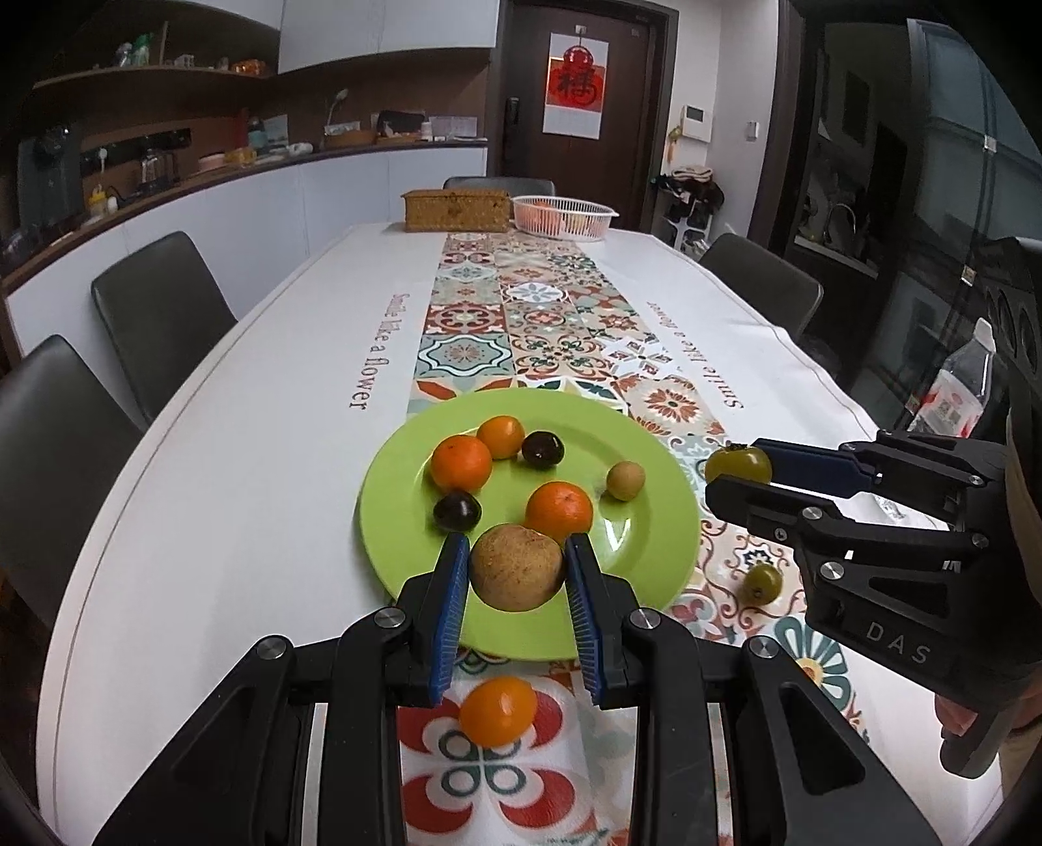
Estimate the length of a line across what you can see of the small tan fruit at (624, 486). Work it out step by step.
Real size ~ 2.8 cm
Endpoints: (621, 501), (630, 461)
Size in the image = sqrt((630 - 621)**2 + (501 - 461)**2) = 41 px
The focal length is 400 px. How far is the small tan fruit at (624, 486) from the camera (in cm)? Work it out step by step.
Depth = focal length * real size / size in the image = 400 * 2.8 / 41 = 27.3 cm
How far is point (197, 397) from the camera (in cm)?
33.9
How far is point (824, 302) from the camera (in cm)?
171.1
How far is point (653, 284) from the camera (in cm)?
66.2
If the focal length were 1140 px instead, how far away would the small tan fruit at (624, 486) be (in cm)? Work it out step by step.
Depth = focal length * real size / size in the image = 1140 * 2.8 / 41 = 77.9 cm
